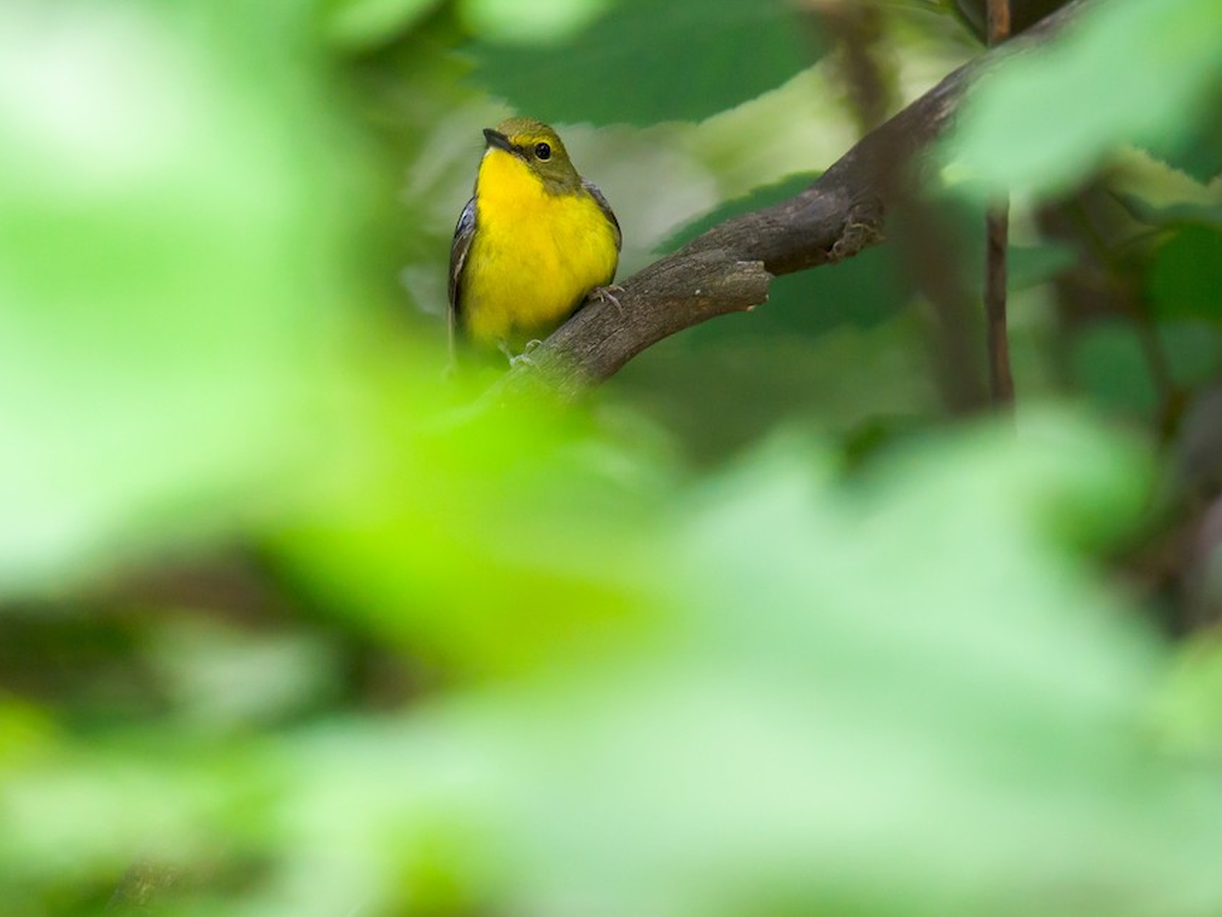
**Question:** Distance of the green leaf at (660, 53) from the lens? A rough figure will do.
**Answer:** 832 millimeters

